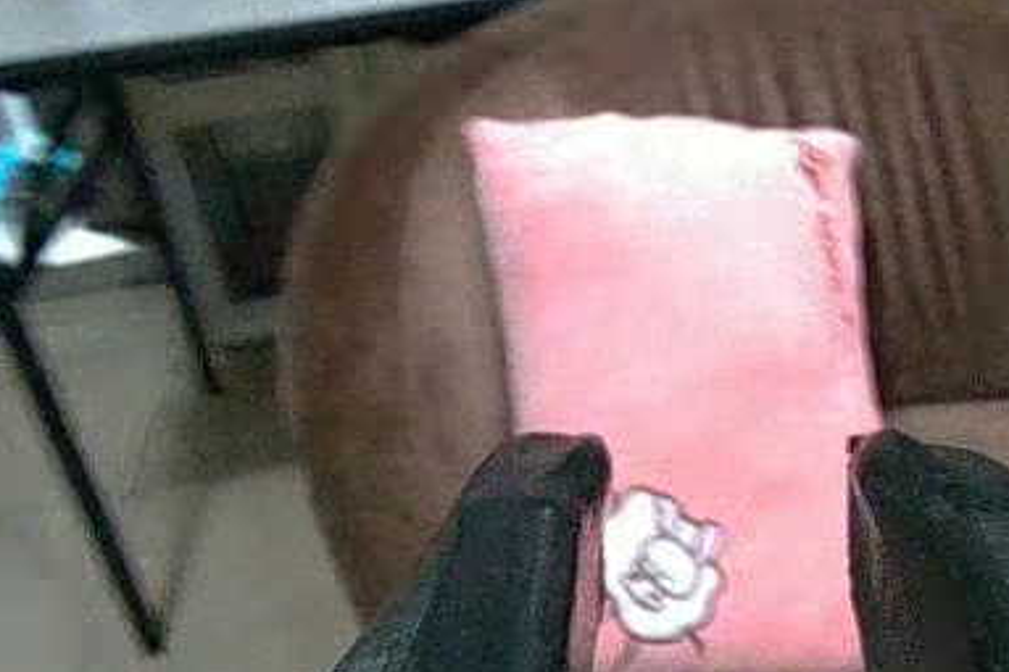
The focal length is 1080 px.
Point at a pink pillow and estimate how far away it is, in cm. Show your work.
Position in the image: (673, 251)
Opposite edges: (515, 413), (872, 382)
Size in the image = √((872 − 515)² + (413 − 382)²) = 358 px
True size ≈ 22.7 cm
Depth = focal length × true size ÷ size in the image = 1080 × 22.7 ÷ 358 = 68.5 cm
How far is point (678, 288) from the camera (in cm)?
64.5
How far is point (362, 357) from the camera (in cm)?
64.9
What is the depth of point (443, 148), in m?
0.734
